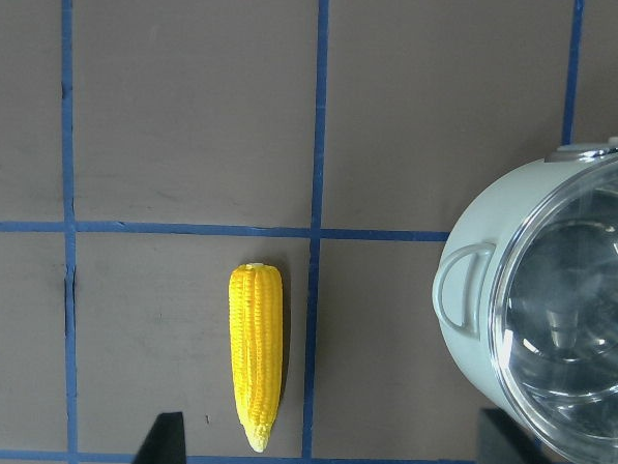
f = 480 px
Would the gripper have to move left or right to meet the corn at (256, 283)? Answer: left
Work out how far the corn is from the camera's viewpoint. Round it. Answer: roughly 43 cm
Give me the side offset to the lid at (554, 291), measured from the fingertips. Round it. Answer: 23 cm right
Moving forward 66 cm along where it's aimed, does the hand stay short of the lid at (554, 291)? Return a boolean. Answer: false
